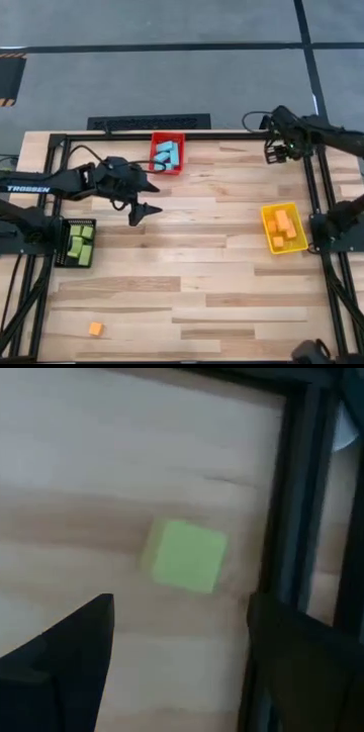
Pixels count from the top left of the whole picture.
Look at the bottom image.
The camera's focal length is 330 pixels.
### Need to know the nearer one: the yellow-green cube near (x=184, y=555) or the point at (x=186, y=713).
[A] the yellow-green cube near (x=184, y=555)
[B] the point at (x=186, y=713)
A

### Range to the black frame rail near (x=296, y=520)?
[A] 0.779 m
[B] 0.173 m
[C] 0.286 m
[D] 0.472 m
B

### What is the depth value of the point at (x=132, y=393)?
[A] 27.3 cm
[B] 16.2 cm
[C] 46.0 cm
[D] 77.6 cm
B

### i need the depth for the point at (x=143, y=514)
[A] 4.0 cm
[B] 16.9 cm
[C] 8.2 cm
B

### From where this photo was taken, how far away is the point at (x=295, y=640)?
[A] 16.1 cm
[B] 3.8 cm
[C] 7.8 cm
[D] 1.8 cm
C

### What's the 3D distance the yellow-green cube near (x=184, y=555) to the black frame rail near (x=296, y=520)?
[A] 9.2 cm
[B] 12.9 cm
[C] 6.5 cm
C

